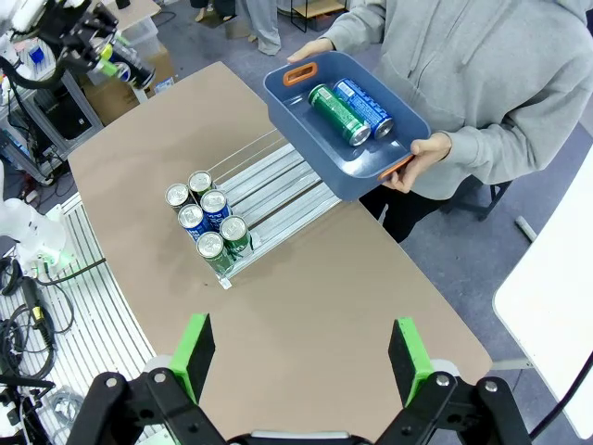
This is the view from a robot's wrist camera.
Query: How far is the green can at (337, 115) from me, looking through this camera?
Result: The depth is 59.5 cm.
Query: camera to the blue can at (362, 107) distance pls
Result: Close to 59.1 cm.
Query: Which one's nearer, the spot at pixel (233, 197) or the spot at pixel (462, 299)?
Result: the spot at pixel (233, 197)
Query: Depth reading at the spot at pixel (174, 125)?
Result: About 89.7 cm.
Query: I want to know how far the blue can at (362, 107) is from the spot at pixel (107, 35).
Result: 48.2 cm
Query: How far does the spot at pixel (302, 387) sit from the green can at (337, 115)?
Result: Just about 54.7 cm.
